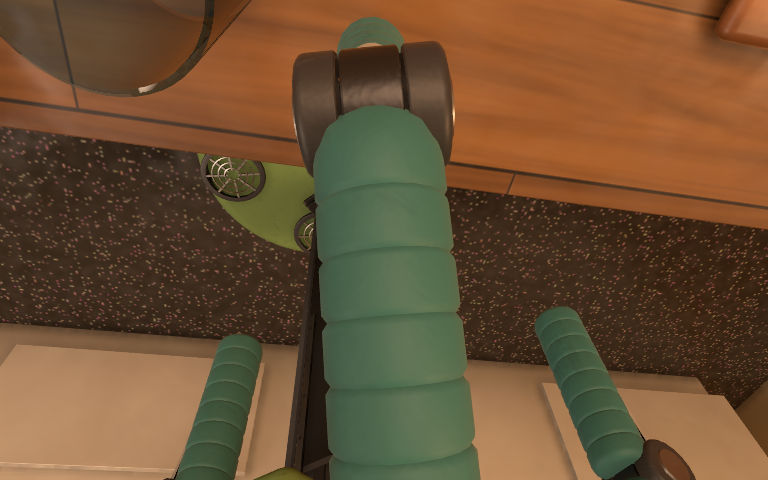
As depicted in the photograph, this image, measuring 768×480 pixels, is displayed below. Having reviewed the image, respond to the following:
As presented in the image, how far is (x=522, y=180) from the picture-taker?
0.35 meters

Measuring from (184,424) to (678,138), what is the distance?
1.46m

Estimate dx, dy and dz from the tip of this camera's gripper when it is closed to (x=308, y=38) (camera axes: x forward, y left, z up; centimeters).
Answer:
(14.8, 4.7, 12.6)

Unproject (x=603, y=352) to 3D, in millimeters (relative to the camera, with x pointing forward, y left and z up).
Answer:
(1835, -858, -440)

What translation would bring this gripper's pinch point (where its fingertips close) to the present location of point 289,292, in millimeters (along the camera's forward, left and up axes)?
(1427, 316, -168)

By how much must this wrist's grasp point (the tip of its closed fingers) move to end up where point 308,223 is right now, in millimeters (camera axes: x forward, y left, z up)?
(971, 179, 45)

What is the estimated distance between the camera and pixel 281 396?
154.4 cm

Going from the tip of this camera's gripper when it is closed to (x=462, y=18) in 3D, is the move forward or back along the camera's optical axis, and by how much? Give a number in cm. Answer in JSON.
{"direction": "forward", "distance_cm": 14.5}

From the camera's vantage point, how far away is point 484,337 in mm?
1746

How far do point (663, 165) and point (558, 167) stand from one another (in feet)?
0.26

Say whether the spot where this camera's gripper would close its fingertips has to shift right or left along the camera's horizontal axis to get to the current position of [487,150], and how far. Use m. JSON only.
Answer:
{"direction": "right", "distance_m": 0.071}

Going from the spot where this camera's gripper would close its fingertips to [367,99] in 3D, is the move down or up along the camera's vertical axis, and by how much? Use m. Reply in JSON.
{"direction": "up", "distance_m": 0.020}

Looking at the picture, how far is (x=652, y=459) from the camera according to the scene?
0.348 feet

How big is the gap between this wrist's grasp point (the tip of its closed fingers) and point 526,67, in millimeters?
219

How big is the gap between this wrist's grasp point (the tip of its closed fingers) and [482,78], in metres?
0.21

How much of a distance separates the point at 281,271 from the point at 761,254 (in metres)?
1.58

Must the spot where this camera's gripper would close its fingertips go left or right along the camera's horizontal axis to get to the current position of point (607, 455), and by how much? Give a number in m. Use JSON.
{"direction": "right", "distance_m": 0.050}

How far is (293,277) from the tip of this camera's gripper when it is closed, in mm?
1424

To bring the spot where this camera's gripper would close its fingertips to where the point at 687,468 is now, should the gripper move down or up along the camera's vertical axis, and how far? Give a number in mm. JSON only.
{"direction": "down", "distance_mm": 47}

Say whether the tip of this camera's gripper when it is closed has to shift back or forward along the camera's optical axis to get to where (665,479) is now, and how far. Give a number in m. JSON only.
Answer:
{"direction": "back", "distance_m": 0.030}
